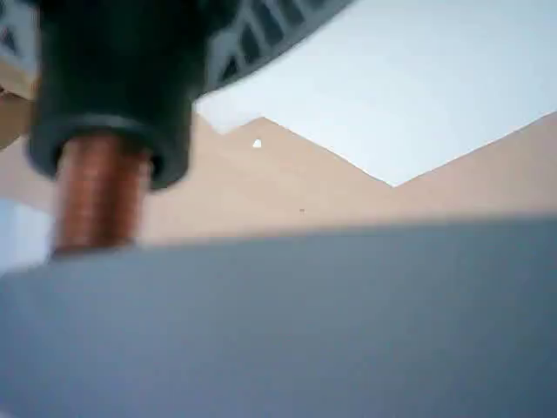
If I'm looking through this camera, how far away is the black sleeve located at (114, 88)?
A) 112 mm
B) 25 mm
C) 53 mm
-> A)
Depth estimate for the point at (212, 43), please.
A) 141 mm
B) 250 mm
-> A)
From the point at (85, 67), how far is the black sleeve located at (114, 88)? No need to be exact.
-> 10 mm
How far back from the lens is the point at (85, 67)?
A) 19 mm
B) 34 mm
C) 62 mm
D) 113 mm
-> D)
does the point at (107, 23) sit further than 70 mm away from the lens
A) No
B) Yes
-> B)
